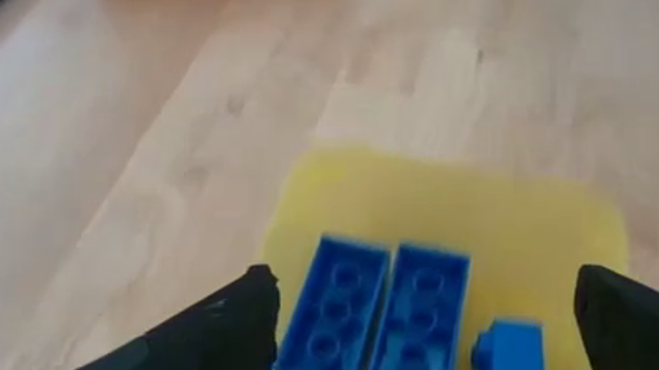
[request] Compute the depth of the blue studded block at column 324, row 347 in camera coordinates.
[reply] 214 millimetres
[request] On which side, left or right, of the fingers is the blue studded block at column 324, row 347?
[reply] Left
